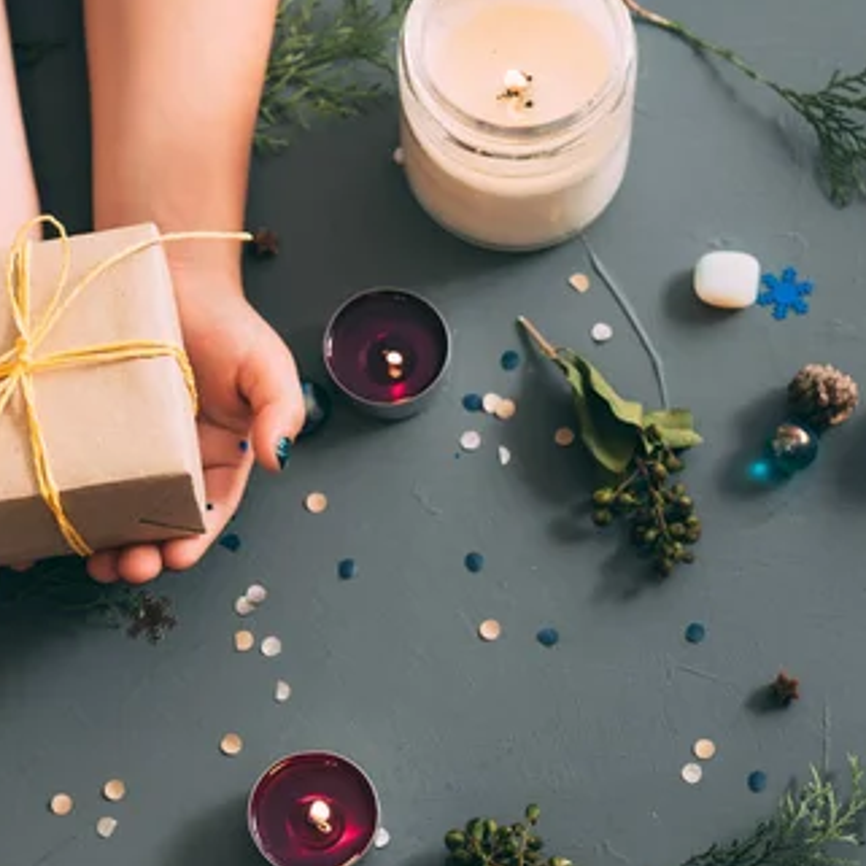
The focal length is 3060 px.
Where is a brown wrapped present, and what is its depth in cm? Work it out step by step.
Location: (44, 400)
Endpoints: (44, 219), (58, 554)
Size in pixels = √((58 - 44)² + (554 - 219)²) = 335 px
Real size ≈ 8.9 cm
Distance = focal length · real size / size in pixels = 3060 · 8.9 / 335 = 81.3 cm
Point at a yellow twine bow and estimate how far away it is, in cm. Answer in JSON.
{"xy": [28, 365], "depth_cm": 80.4}
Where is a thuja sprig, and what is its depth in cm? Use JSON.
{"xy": [851, 117], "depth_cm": 94.3}
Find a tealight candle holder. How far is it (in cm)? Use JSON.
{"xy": [314, 816], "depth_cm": 87.8}
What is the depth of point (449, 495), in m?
0.92
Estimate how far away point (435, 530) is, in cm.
91.2
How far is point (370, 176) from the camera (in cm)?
94.0
